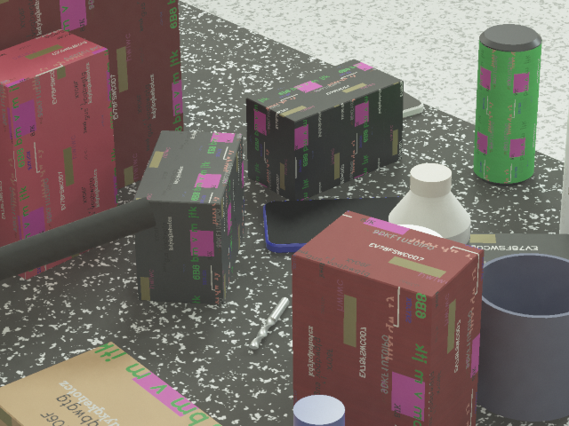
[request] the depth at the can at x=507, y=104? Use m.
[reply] 1.5
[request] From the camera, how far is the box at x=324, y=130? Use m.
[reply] 1.5
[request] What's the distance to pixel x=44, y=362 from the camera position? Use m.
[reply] 1.3
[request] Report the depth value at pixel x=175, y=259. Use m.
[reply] 1.4
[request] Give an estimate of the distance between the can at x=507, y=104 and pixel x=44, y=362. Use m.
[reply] 0.5
